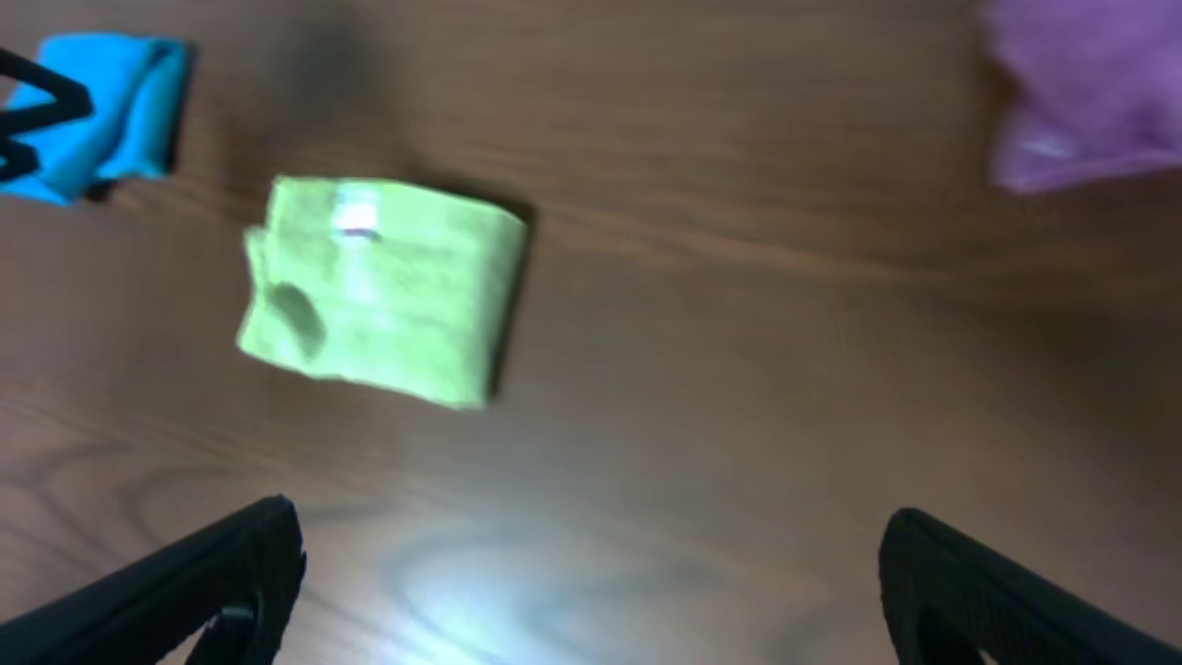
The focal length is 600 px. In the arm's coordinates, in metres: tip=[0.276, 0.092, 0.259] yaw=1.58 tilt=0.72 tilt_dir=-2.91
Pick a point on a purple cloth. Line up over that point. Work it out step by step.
Purple cloth: at (1090, 52)
Spot straight below the gripper: (676, 510)
Gap right in the picture ≈ 0.243 m
Gap up in the picture ≈ 0.250 m
Picture right, in the arm's axes = (cos(yaw), sin(yaw)) = (cos(1.58), sin(1.58)) = (-0.009, 1.000)
Picture up, in the arm's axes = (-sin(yaw), cos(yaw)) = (-1.000, -0.009)
Move = gap right × picture right + gap up × picture up = 0.243 × (-0.009, 1.000) + 0.250 × (-1.000, -0.009) = (-0.252, 0.241) m
Goal = tip + move = (0.276, 0.092) + (-0.252, 0.241) = (0.024, 0.333) m
Distance to move = √((-0.252)² + 0.241²) = 0.349 m
Lined up already (within 0.02 m)? 0.349 ≥ 0.02, so no
